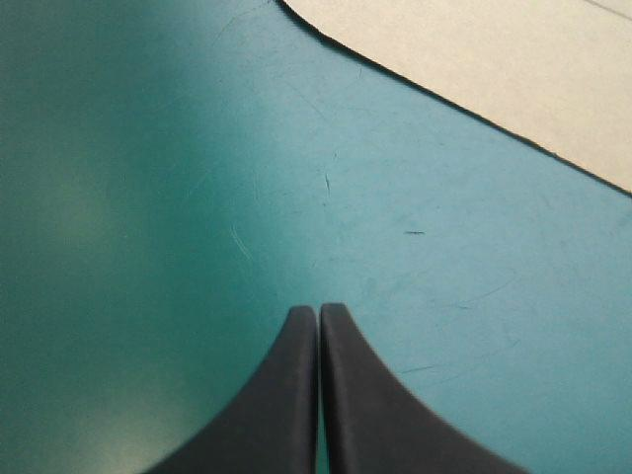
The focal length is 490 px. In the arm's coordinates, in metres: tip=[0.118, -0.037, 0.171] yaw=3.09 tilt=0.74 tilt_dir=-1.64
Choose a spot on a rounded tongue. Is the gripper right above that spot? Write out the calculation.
Rounded tongue: pixel (513, 69)
Where the gripper would land: (314, 368)
Error right in the picture ~ 0.107 m
Error up in the picture ~ 0.144 m
Picture right, in the arm's axes = (cos(yaw), sin(yaw)) = (cos(3.09), sin(3.09)) = (-0.999, 0.052)
Picture up, in the arm's axes = (-sin(yaw), cos(yaw)) = (-0.052, -0.999)
Move = error right * picture right + error up * picture up = 0.107 * (-0.999, 0.052) + 0.144 * (-0.052, -0.999) = (-0.114, -0.138) m
New position = tip + move = (0.118, -0.037) + (-0.114, -0.138) = (0.004, -0.175) m
Distance to move = sqrt((-0.114)**2 + (-0.138)**2) = 0.179 m
Lined up (within 0.02 m)? 0.179 >= 0.02, so no
